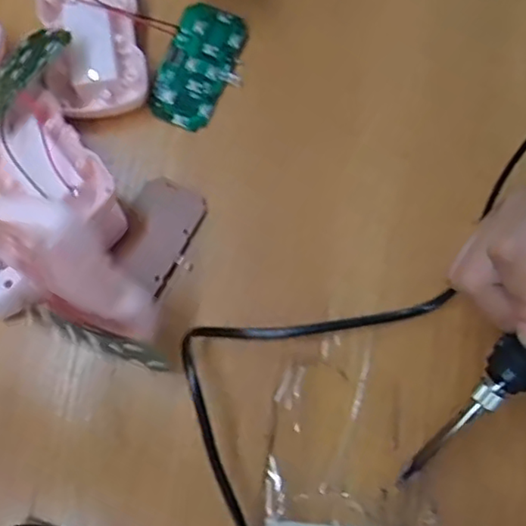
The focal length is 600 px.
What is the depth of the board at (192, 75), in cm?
35.1
